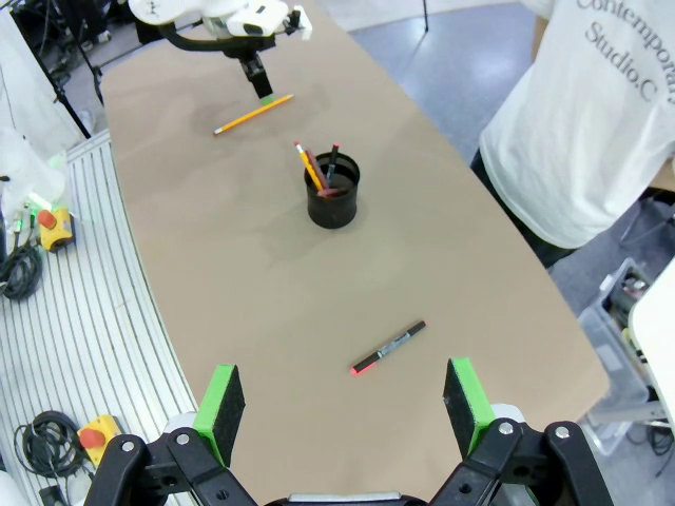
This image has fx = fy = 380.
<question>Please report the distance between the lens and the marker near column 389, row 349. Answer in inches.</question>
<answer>21.5</answer>
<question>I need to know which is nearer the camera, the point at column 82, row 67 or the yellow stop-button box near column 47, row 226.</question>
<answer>yellow stop-button box near column 47, row 226</answer>
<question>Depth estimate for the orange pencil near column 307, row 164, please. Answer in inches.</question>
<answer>21.4</answer>
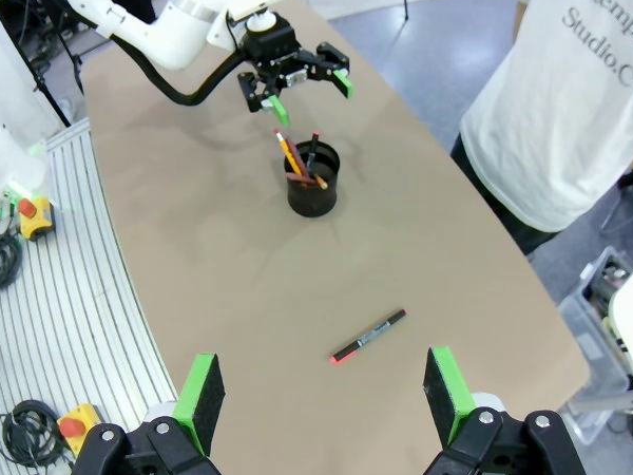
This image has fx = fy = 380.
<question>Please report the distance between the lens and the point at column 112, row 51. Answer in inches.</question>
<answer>32.2</answer>
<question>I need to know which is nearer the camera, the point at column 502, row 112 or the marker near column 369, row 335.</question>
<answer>marker near column 369, row 335</answer>
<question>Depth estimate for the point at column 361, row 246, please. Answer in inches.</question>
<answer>23.9</answer>
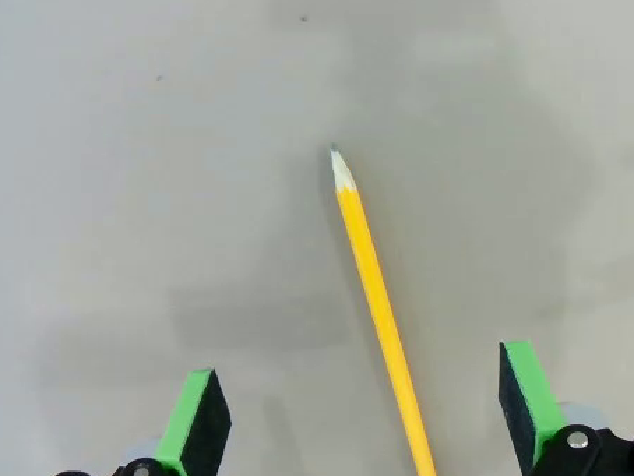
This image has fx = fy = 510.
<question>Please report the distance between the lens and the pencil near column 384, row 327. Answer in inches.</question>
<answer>7.5</answer>
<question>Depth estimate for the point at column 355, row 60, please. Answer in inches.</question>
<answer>6.7</answer>
